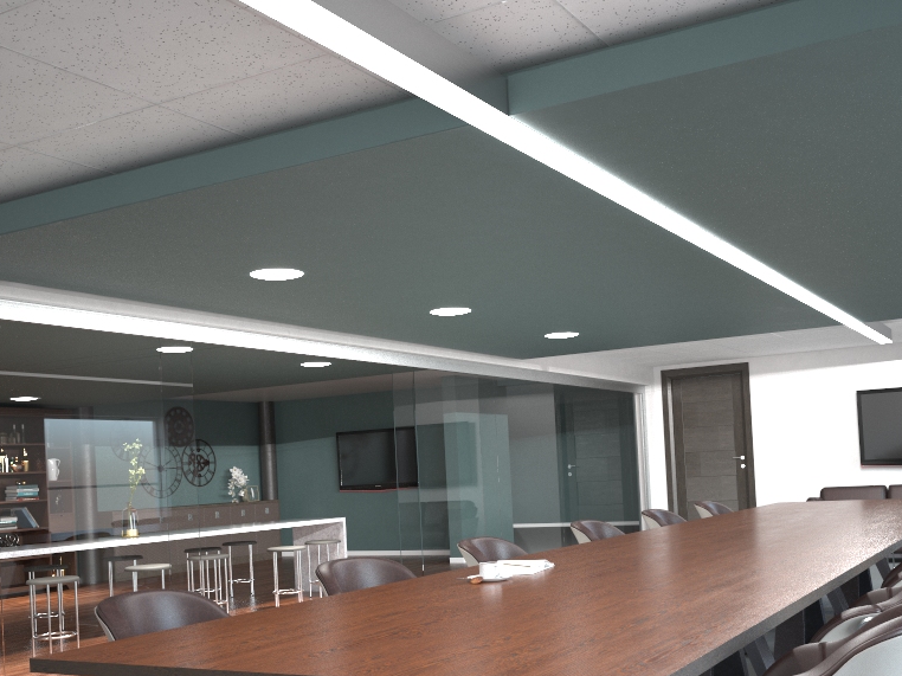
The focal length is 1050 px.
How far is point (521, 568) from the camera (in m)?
3.638
